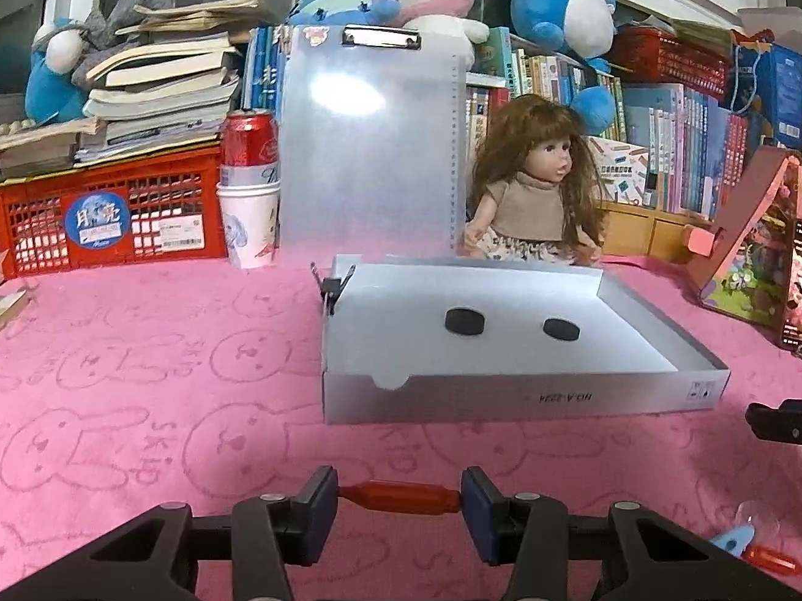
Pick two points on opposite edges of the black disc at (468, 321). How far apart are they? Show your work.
Real size ≈ 3.3 cm
Edges: (444, 321), (484, 321)
Size in the image = 484 - 444 = 40 px
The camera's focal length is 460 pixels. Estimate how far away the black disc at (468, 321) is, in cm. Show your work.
Depth = focal length × real size / size in the image = 460 × 3.3 / 40 = 38.0 cm
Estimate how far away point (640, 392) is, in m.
0.28
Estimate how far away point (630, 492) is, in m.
0.23
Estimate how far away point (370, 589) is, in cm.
17.3
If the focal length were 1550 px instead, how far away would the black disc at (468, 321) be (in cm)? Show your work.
Depth = focal length × real size / size in the image = 1550 × 3.3 / 40 = 127.9 cm
